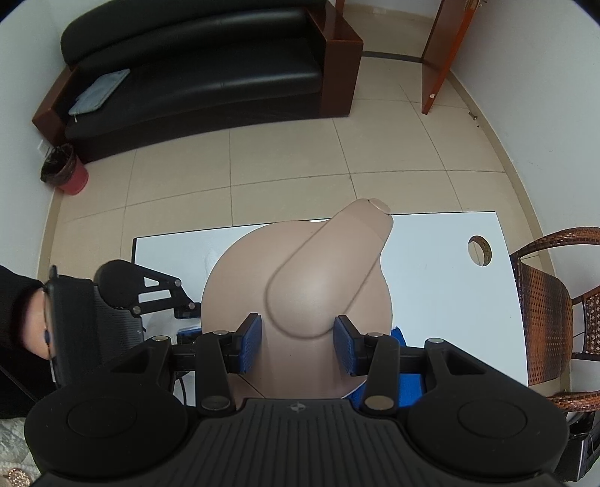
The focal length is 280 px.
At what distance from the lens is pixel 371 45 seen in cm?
190.6

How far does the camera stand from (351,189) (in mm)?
1390

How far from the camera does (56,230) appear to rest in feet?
4.23

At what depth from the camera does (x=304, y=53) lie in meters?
1.25

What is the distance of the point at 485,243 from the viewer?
0.46m

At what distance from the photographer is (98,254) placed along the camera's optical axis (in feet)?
4.07

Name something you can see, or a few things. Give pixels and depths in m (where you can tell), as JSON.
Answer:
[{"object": "red bin", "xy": [68, 170], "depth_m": 1.205}, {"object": "raised lid handle", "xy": [326, 269], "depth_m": 0.189}, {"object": "black sofa", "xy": [195, 63], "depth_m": 1.220}, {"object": "wicker chair", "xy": [551, 311]}]

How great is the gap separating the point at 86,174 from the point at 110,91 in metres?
0.57

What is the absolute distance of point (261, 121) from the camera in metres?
1.50

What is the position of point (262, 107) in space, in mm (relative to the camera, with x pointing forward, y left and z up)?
(1391, 187, 823)

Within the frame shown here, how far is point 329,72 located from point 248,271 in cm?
139.5

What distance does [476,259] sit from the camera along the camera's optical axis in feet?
1.52

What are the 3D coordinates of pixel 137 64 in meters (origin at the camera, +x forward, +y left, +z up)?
(1.233, 0.998, 1.203)

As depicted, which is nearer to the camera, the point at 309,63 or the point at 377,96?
the point at 309,63

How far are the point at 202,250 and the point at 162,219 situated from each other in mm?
1031

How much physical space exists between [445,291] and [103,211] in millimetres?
1665

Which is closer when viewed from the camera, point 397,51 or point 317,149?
point 317,149

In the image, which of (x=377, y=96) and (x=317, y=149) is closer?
(x=317, y=149)
